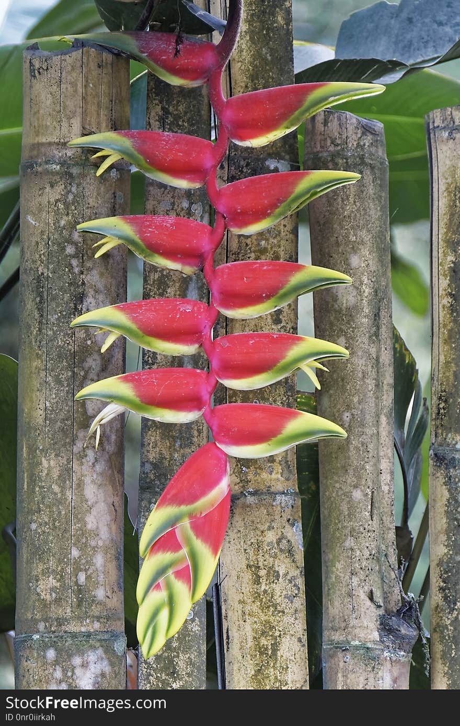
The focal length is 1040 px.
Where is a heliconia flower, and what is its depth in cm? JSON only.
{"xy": [182, 545], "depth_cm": 67.3}
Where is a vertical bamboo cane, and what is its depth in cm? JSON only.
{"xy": [194, 433], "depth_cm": 80.4}
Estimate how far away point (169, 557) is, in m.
0.67
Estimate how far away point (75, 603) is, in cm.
77.0
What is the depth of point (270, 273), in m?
0.69
